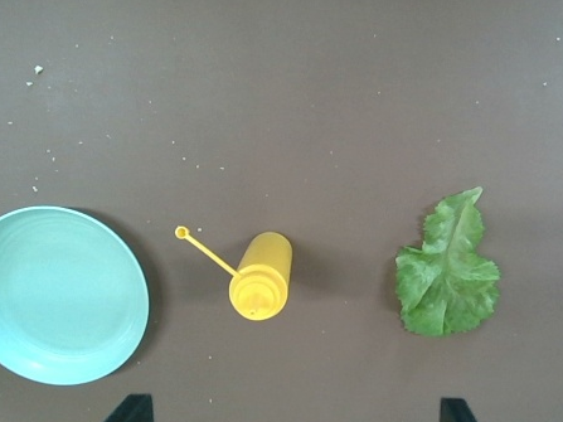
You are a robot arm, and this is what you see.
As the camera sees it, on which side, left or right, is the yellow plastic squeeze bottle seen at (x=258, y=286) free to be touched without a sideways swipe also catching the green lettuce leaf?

left

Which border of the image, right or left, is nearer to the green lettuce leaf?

right

